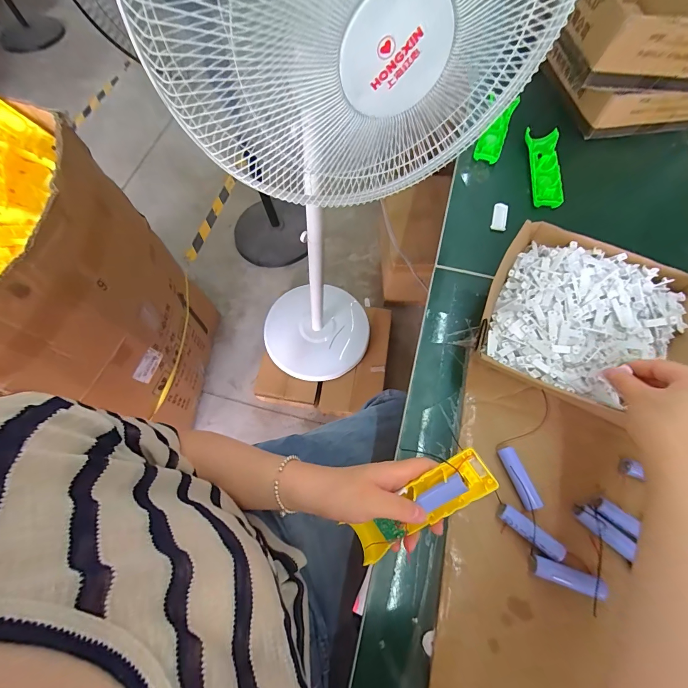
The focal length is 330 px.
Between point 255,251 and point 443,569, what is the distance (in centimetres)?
130.7

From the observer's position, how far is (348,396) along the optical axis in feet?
3.666

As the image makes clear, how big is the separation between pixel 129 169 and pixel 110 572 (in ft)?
5.648

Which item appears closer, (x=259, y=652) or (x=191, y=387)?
(x=259, y=652)

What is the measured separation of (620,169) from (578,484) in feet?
1.869

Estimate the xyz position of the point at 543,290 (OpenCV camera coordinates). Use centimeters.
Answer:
(25.7, -6.8, 42.3)

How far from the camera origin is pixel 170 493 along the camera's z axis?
285 mm

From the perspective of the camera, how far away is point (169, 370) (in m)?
0.893

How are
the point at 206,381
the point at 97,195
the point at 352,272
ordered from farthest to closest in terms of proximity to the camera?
the point at 352,272, the point at 206,381, the point at 97,195

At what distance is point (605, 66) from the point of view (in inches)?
19.03

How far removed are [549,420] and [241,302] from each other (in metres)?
1.198

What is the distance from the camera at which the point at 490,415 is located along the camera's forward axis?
0.408 meters

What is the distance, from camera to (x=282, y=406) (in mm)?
1124

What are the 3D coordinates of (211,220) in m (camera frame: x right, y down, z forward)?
(-0.600, -0.560, 1.492)

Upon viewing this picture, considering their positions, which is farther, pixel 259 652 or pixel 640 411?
pixel 640 411

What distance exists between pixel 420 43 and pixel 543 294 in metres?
0.306

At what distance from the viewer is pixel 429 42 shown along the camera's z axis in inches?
10.80

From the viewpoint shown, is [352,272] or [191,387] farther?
[352,272]

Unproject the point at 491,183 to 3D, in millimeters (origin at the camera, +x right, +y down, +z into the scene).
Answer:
(249, -271, 555)

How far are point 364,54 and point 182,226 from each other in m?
1.345

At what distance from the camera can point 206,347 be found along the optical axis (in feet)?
3.584

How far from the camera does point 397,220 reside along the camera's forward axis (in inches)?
44.56

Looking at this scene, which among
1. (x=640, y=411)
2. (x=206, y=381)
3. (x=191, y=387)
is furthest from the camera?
(x=206, y=381)
